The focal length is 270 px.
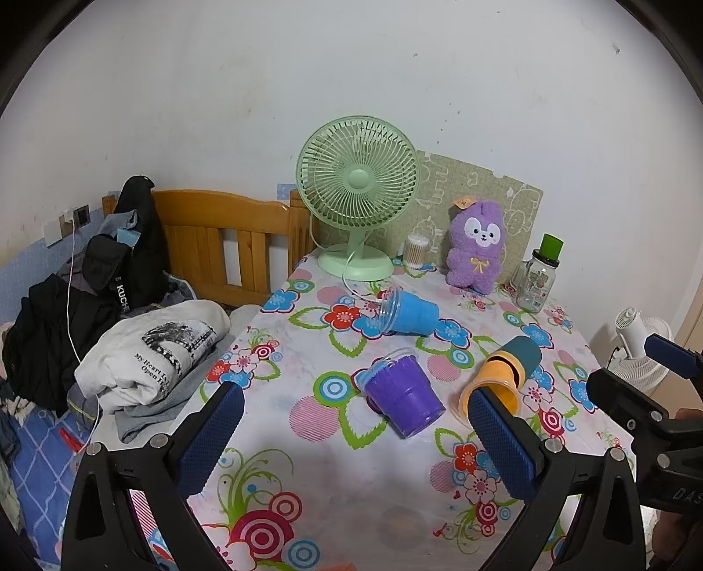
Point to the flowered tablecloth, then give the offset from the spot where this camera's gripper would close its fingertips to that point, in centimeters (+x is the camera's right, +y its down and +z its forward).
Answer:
[334, 475], offset (-1.8, 12.8, 9.3)

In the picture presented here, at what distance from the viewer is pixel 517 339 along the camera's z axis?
36.3 centimetres

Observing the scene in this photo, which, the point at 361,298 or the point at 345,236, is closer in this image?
the point at 361,298

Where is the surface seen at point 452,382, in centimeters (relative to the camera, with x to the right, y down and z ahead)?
(13.6, 10.5, 34.7)

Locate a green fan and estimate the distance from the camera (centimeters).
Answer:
[357, 198], 43.3 centimeters

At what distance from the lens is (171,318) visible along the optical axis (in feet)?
1.69

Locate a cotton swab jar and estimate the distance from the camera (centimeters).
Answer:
(418,251), 63.0 centimeters

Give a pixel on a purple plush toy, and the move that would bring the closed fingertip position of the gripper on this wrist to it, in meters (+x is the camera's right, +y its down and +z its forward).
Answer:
[477,246], offset (0.276, -0.167, 0.417)

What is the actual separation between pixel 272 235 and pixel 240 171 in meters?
0.21

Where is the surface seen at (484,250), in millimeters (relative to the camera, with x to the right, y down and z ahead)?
(292, -124, 545)

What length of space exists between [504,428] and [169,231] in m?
0.97

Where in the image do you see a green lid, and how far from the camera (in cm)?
(551, 247), 47.0 cm

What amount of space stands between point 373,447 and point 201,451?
0.23 metres

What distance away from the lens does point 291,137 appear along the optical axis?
0.57 metres

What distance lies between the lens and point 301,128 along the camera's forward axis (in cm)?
55.5

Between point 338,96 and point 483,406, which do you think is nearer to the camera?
point 483,406

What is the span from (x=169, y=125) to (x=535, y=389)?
113.8 cm

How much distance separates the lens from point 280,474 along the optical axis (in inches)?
8.48

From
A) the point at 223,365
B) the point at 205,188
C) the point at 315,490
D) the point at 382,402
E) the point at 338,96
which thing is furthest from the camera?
the point at 205,188

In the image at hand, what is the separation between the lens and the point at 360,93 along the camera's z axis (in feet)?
1.61

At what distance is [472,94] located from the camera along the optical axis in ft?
1.44

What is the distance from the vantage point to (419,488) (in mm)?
217

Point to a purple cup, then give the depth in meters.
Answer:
(402, 395), 0.256 meters
